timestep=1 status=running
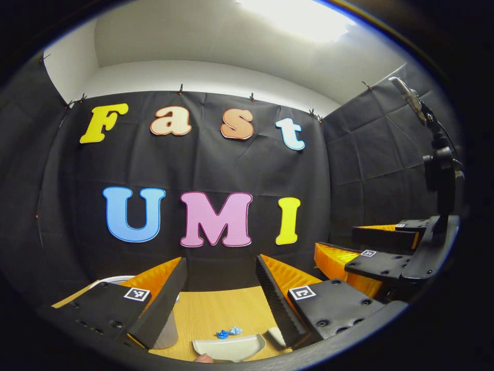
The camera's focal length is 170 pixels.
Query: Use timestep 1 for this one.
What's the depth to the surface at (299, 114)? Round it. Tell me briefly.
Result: Its depth is about 0.91 m.
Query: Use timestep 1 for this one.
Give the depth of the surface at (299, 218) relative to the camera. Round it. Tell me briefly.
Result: The depth is 0.73 m.
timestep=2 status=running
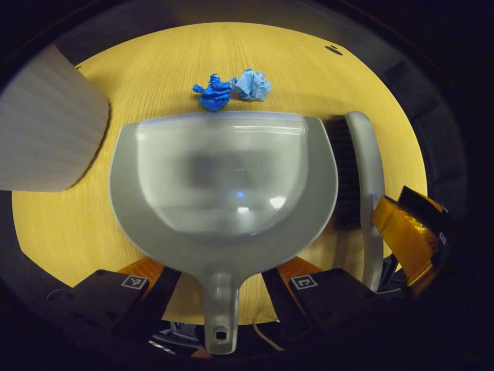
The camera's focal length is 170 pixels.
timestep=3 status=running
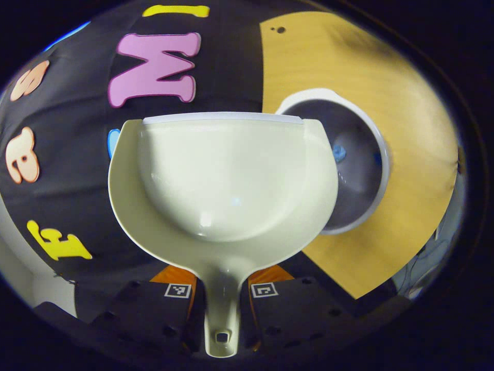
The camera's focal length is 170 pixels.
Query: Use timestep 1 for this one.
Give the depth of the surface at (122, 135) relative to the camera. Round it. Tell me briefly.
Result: 0.58 m.
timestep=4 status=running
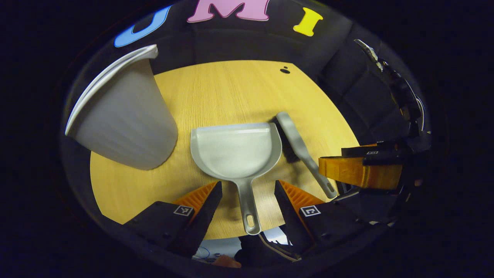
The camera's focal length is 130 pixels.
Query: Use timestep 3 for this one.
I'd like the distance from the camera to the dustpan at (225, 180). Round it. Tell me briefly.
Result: Around 0.13 m.
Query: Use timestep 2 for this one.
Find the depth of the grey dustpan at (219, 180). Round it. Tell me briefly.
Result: The camera is 0.14 m from the grey dustpan at (219, 180).
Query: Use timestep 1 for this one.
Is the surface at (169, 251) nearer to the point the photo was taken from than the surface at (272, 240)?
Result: yes
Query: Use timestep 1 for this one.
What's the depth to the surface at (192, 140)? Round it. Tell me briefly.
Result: Its depth is about 0.67 m.
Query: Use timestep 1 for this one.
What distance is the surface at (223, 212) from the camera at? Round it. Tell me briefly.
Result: Its depth is about 0.63 m.
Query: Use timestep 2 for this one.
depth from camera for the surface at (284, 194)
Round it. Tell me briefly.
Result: 0.14 m, roughly.
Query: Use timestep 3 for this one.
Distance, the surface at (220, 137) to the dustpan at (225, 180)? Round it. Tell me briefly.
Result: Around 0.04 m.
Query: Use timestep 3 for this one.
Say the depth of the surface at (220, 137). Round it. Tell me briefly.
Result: Somewhere near 0.12 m.
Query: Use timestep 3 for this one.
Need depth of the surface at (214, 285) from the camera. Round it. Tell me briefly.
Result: It's about 0.09 m away.
